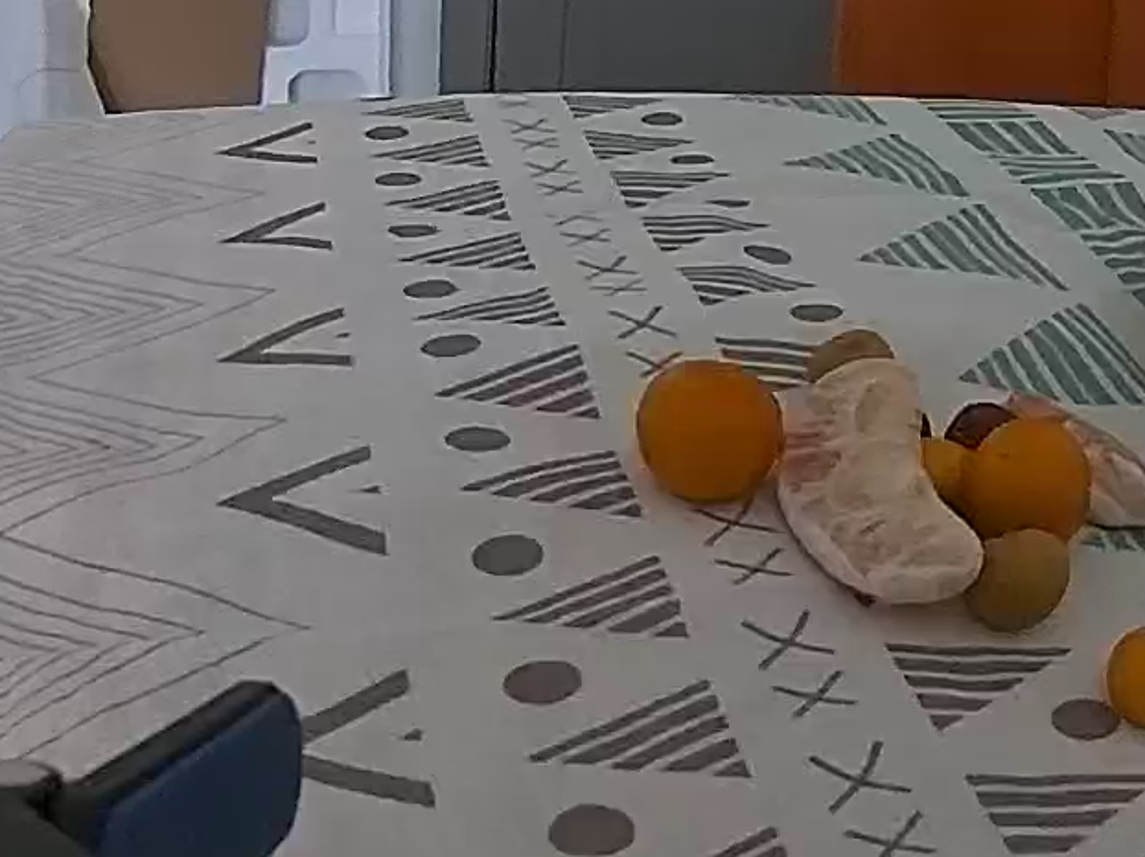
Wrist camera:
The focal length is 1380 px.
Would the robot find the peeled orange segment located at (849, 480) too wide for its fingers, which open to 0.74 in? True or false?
true

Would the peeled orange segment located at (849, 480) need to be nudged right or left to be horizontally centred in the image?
left

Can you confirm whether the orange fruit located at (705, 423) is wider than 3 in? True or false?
false

